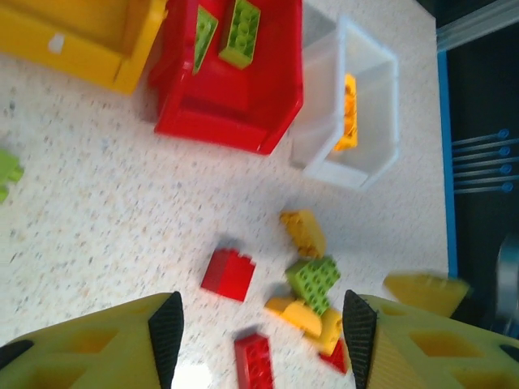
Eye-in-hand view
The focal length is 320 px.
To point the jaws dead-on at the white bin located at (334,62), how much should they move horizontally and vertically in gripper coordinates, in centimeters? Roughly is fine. The alignment correction needed for the white bin located at (334,62) in gripper coordinates is 7 cm right and 4 cm up.
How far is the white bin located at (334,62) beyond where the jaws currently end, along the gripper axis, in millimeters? The white bin located at (334,62): 302 mm.
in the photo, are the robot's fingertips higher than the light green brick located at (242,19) No.
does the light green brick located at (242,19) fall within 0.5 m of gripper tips yes
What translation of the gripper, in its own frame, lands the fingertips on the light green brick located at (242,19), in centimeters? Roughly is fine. Move 3 cm left, 9 cm up and 31 cm forward.
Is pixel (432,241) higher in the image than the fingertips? Yes.
